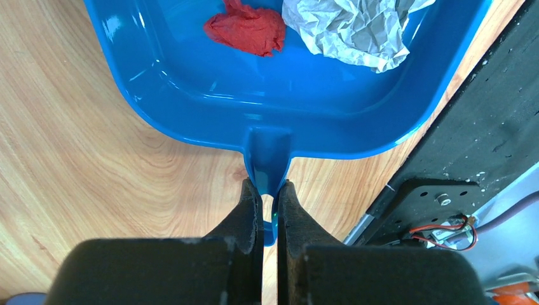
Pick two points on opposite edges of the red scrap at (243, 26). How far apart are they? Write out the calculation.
Real size ≈ 2.8 cm
Opposite edges: (212, 17), (283, 38)
Size in pixels = √((283 - 212)² + (38 - 17)²) = 74 px
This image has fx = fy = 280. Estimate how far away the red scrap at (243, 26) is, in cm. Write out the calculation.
Distance = focal length · real size / size in pixels = 280 · 2.8 / 74 = 10.6 cm
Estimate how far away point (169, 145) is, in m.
0.15
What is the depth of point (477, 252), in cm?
36.5
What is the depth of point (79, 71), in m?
0.11
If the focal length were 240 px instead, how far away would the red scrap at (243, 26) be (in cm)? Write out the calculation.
Distance = focal length · real size / size in pixels = 240 · 2.8 / 74 = 9.1 cm
